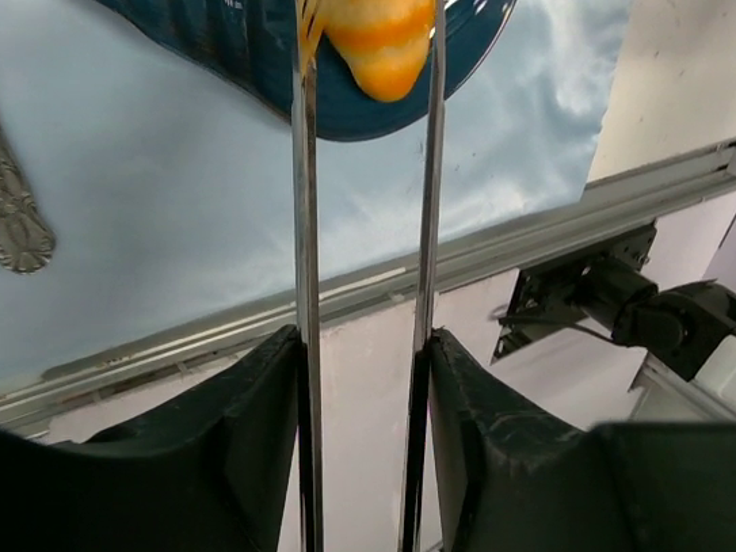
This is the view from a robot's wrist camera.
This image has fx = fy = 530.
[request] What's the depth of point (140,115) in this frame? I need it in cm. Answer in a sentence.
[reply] I'd estimate 24.2 cm.
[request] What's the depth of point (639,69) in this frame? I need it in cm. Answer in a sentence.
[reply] I'd estimate 41.5 cm.
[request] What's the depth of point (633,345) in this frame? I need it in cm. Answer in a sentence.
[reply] I'd estimate 46.9 cm.
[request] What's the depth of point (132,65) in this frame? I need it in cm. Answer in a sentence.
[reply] I'd estimate 22.9 cm.
